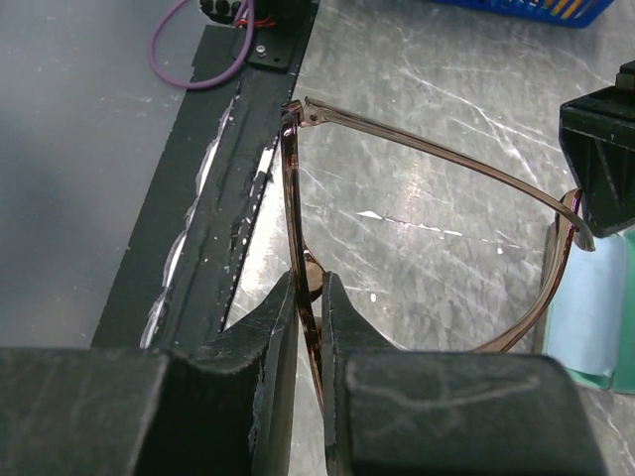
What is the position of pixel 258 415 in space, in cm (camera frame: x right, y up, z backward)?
(-1.2, -3.1, -6.8)

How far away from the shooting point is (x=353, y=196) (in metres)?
0.420

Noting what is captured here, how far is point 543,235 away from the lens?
41.1 cm

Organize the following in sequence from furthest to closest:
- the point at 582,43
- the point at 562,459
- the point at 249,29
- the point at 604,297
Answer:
the point at 582,43
the point at 249,29
the point at 604,297
the point at 562,459

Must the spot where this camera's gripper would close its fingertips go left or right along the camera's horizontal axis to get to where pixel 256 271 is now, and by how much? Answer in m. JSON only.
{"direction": "left", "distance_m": 0.063}

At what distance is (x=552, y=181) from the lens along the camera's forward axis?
431 millimetres

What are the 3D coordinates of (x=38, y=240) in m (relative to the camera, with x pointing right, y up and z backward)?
(-0.290, -0.005, -0.391)

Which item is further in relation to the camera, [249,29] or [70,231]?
[249,29]

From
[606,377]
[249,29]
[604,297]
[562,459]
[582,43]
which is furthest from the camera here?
[582,43]

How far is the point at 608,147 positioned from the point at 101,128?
18.34 inches

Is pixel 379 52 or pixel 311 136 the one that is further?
pixel 379 52

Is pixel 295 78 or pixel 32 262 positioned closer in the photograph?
pixel 32 262

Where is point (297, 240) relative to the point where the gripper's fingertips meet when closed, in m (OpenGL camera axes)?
(-0.005, 0.017, 0.003)

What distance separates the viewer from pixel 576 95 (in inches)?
18.42

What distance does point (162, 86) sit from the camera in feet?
1.486

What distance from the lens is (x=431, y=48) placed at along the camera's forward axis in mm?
485

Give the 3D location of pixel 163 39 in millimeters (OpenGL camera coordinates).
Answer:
(-198, 241, -474)

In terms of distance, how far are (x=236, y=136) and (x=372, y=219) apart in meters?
0.178

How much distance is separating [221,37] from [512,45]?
1.197 feet

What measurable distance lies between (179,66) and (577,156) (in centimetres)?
43.2

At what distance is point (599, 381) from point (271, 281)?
1.049 ft

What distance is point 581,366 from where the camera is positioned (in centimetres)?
36.2

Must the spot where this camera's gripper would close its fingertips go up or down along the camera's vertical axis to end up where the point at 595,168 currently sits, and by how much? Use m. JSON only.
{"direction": "up", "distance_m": 0.053}

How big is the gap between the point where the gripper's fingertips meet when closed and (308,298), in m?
0.008

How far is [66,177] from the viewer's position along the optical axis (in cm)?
41.4

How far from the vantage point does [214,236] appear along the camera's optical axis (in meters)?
0.400

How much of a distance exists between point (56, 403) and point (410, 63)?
0.515 meters
